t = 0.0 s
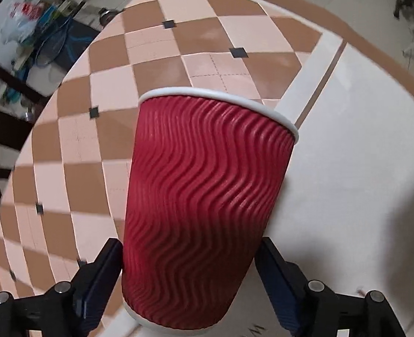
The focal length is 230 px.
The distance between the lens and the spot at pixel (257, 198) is 8.9 centimetres.
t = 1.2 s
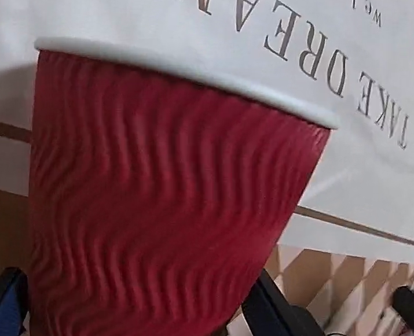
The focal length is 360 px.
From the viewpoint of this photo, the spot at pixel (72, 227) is 7.7 centimetres away.
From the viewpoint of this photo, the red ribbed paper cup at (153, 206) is 7.3 centimetres away.
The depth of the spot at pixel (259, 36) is 17.6 centimetres.
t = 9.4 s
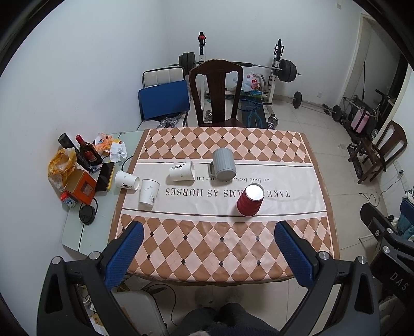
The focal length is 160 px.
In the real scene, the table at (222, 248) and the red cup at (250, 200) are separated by 17.5 centimetres, point to point.
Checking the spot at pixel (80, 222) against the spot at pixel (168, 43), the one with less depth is the spot at pixel (80, 222).
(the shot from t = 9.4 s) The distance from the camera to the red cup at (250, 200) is 44.1 centimetres.
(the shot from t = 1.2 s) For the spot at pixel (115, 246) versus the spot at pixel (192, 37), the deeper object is the spot at pixel (192, 37).
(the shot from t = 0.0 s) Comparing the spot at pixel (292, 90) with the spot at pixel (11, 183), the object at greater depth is the spot at pixel (11, 183).
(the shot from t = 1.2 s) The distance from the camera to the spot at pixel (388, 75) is 25.2 centimetres.
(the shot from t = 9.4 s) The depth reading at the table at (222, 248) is 45.6 centimetres.
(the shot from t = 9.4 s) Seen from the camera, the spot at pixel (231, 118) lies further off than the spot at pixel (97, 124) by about 59.0 centimetres.
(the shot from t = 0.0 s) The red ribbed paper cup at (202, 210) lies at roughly 8.4 centimetres from the camera.
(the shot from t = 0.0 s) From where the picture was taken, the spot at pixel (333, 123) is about 15.7 centimetres away.
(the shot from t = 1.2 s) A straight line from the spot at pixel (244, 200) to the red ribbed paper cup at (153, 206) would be 1.9 centimetres long.
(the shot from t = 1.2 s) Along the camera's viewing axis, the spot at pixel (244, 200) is 7.6 centimetres out.
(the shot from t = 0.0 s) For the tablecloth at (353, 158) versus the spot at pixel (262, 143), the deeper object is the tablecloth at (353, 158).
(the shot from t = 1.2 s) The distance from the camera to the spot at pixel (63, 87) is 6.9 centimetres.
